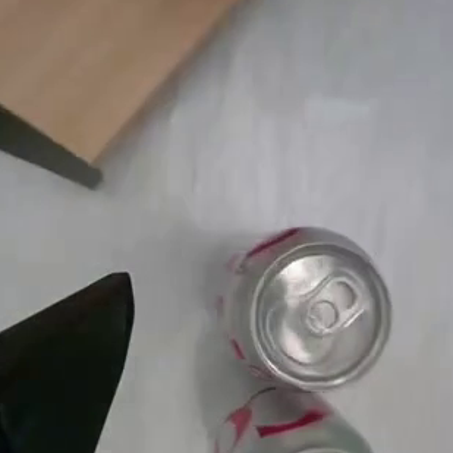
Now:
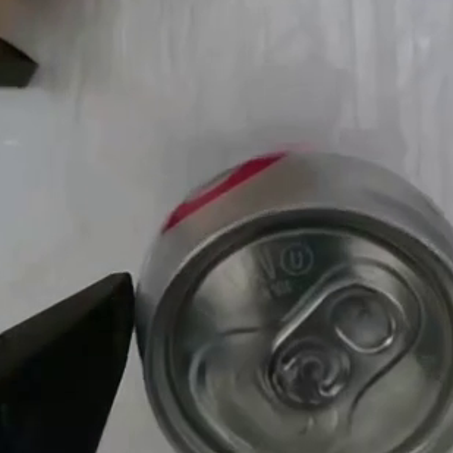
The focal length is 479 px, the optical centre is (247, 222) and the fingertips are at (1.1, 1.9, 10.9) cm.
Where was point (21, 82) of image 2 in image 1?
[92, 187]
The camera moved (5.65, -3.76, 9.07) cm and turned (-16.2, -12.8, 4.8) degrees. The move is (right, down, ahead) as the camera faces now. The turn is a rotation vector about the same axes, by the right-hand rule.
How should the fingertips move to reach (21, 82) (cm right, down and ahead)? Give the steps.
In image 1: (92, 187)
Lens distortion: small
With the camera's turn undone = (92, 187) rotated by (16.2, 12.8, -4.8) degrees = (191, 58)
Shift in x = 191 - 21 = 170 px
Pixels from centre = 191 - 247 = -56 px
Depth = (focal length · move right - pixels from centre · move ahead) / shift = (479 · 5.65 - (-56) · 9.07) / 170 = (2706.35 - (-507.92)) / 170 = 3214.27 / 170 = 18.9 cm
Right of the camera = (x - centre x) · depth / focal length = (21 - 247) · 18.9 / 479 = -8.9 cm
Down from the camera = (y - centre y) · depth / focal length = (82 - 222) · 18.9 / 479 = -5.5 cm
Offset = (right, down, depth) - fingertips = (-8.9, -5.5, 18.9) - (1.1, 1.9, 10.9) = (-10.0, -7.4, 8.0) cm
Would closing now pinch that exact spot? no
